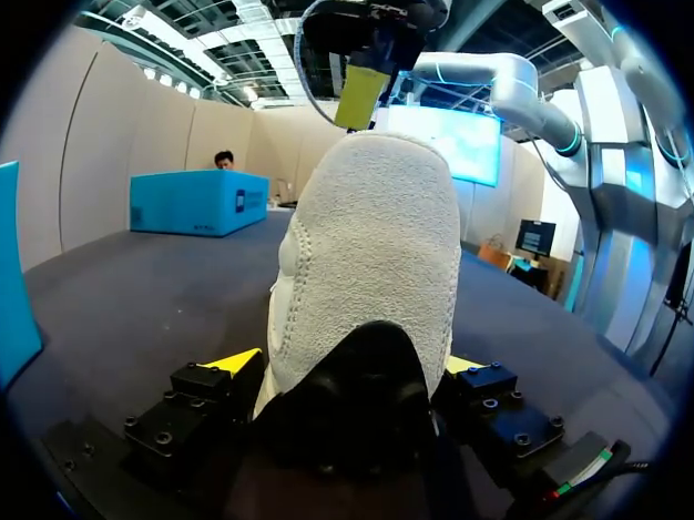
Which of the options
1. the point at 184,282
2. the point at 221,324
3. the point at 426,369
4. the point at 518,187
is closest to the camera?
the point at 426,369

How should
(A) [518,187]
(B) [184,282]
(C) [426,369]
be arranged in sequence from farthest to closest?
1. (A) [518,187]
2. (B) [184,282]
3. (C) [426,369]

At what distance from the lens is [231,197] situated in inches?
17.91

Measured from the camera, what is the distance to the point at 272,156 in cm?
237.5

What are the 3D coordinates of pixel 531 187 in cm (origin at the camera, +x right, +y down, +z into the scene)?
(223.6, -88.9, 209.5)

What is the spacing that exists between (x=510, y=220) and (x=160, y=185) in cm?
286.1

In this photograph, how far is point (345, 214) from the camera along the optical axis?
7.8 cm

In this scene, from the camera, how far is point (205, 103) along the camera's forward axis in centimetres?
176.3

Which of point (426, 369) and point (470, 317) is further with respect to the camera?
point (470, 317)

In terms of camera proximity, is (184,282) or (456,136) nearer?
(184,282)

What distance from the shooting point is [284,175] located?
239.3cm

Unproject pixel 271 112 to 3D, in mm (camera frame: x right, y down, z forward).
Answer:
(-885, -1739, 2262)

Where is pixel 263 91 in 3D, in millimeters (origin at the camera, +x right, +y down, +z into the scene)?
(-1804, -3684, 3903)

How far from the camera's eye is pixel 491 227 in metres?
2.070

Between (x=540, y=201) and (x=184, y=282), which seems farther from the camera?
(x=540, y=201)

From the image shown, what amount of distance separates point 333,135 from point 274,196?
2.956 ft

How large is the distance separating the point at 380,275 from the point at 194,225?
490 mm

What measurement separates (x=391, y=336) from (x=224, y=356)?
0.385 feet

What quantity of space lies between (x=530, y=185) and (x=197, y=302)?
124.71 inches

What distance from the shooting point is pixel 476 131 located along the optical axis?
1.579 m

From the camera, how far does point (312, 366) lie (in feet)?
0.235

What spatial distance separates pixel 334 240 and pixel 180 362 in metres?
0.128

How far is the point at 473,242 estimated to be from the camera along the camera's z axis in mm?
2025
